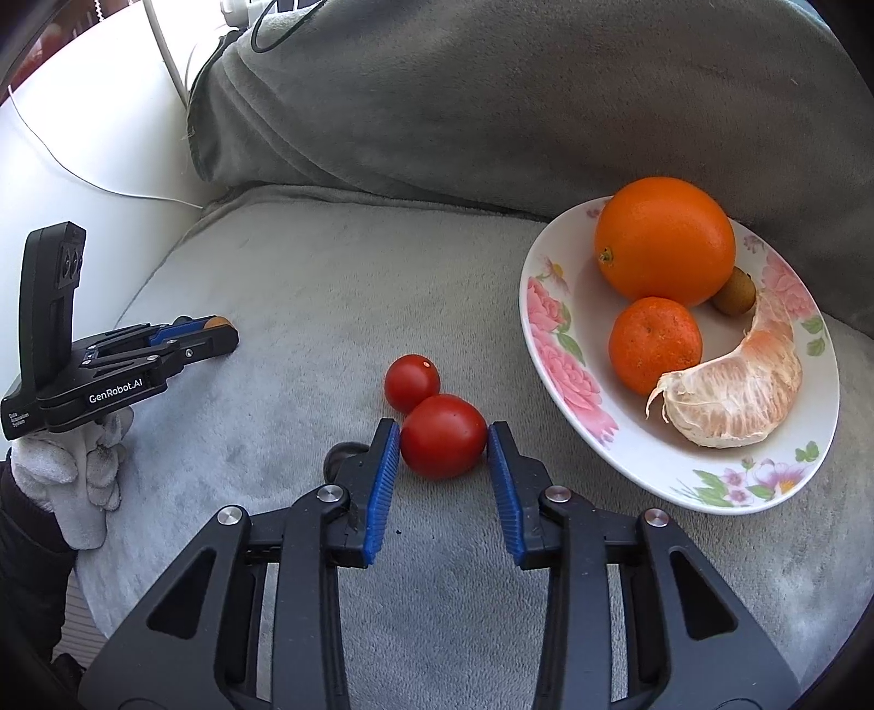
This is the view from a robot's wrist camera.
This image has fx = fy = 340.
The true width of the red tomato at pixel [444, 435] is 3.0cm.
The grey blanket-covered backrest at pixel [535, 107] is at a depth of 14.2cm.
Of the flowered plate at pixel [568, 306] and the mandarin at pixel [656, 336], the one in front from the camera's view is the mandarin.
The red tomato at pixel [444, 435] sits 11.2cm from the camera.
